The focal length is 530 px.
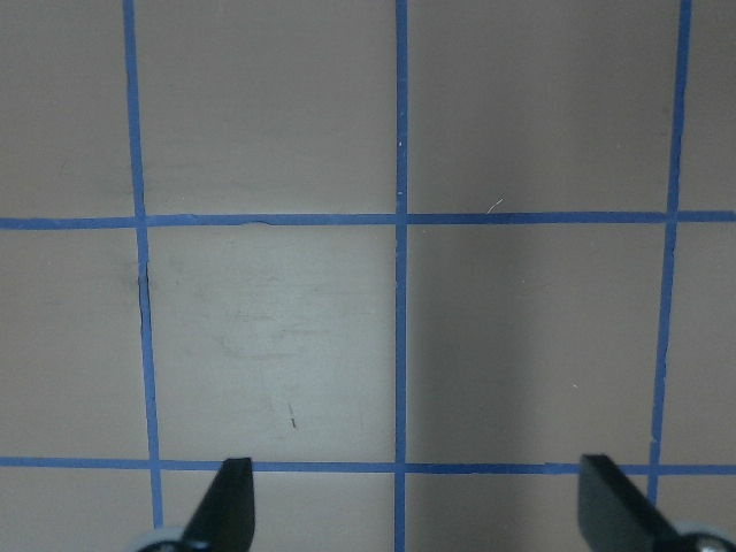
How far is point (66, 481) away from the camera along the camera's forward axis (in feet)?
1.731

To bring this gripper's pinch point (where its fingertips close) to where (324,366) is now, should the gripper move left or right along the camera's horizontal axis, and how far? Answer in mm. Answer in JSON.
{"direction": "left", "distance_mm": 58}

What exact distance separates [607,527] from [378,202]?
0.380 metres

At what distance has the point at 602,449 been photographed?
503mm

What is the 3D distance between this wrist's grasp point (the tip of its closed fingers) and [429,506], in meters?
0.396

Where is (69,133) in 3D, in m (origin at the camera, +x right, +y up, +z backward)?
(-0.277, 0.129, -0.484)

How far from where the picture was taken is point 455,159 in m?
0.475

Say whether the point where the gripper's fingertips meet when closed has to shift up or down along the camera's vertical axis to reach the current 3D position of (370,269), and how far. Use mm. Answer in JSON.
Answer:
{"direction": "up", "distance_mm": 63}

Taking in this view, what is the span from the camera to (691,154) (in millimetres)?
466

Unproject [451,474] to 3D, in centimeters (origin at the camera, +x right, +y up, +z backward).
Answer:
(7.5, -19.2, -51.2)

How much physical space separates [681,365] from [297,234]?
37.4cm

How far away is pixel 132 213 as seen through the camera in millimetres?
491

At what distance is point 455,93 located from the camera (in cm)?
46.8

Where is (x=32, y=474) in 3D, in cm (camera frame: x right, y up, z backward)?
(-34.0, -19.9, -52.8)

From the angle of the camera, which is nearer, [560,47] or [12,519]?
[560,47]

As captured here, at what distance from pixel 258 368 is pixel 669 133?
0.428 metres

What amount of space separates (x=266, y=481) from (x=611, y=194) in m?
0.420

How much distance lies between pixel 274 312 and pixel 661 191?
0.366 meters

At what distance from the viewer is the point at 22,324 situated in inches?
20.03

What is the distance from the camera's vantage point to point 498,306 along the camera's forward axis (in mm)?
490

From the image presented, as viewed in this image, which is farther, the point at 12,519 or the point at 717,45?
the point at 12,519

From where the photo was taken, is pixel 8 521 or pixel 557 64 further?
pixel 8 521

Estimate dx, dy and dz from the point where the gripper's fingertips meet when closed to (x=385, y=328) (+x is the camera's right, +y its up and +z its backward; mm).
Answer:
(0, 9, -336)

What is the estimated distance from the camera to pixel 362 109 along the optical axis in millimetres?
472

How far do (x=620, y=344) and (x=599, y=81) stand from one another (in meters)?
0.236
